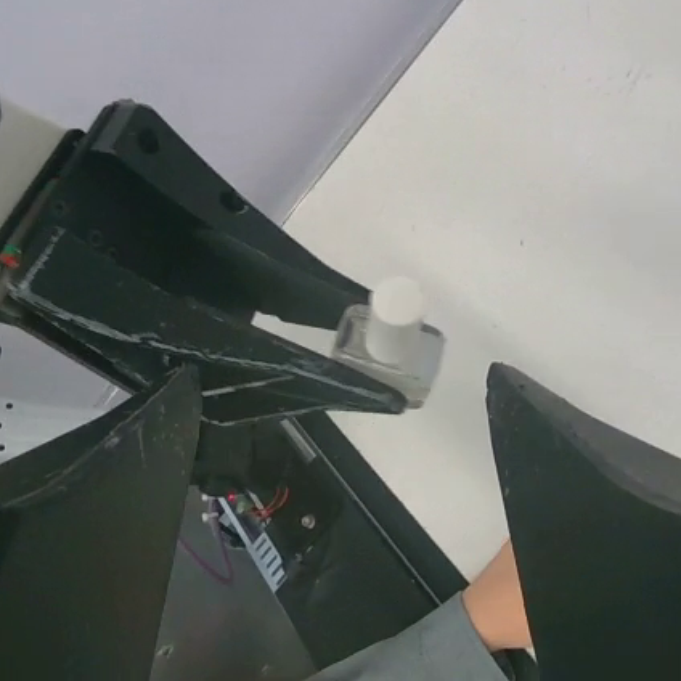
[request] After a vertical cut through the gripper's center, which piece, right or left, should I keep to get rid of the sleeve @ (440, 648)?
[reply] left
[request] Moving straight from the camera at a steady speed, which of the white cap @ (399, 302) or the sleeve @ (440, 648) would be reached sooner?
[reply] the white cap
[request] Without any mirroring error, which side of the gripper does the sleeve @ (440, 648) show up on in the camera image, left or right?
[reply] right
[request] If you ran a tape measure from the lens to each object, which of the small bottle @ (387, 342) or the sleeve @ (440, 648) would give the smaller reading?
[reply] the small bottle
